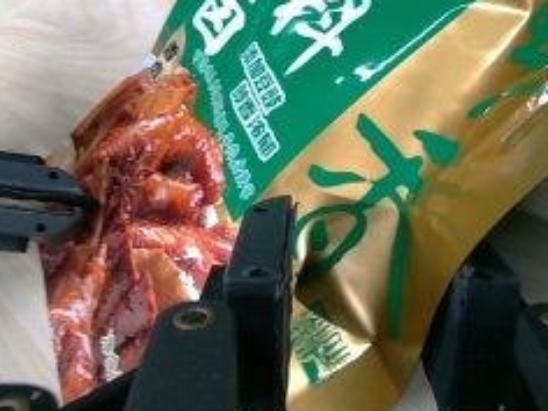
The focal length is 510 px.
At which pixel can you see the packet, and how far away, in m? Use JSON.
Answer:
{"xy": [412, 61], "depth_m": 0.097}

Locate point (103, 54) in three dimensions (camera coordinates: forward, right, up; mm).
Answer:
(222, -74, 66)

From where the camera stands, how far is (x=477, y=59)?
7.3 centimetres

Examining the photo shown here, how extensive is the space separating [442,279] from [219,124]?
0.086 metres

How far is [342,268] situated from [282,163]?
4.4cm

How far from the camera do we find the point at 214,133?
14.1cm

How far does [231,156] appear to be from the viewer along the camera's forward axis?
13.4 cm

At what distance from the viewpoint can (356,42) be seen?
4.32 inches

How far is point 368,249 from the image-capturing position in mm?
80

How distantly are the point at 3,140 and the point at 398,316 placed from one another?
0.824 ft

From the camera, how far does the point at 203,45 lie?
6.03 inches

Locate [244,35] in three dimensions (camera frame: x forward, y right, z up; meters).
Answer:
(0.138, -0.008, 0.046)

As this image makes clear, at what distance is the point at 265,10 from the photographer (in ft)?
0.438

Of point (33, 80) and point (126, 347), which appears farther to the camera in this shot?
point (33, 80)

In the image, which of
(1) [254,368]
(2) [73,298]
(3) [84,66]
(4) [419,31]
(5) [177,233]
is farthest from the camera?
(3) [84,66]

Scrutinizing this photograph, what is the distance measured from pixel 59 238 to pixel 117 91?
5.8 cm

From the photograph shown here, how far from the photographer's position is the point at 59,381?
0.556 feet

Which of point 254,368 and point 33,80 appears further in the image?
point 33,80
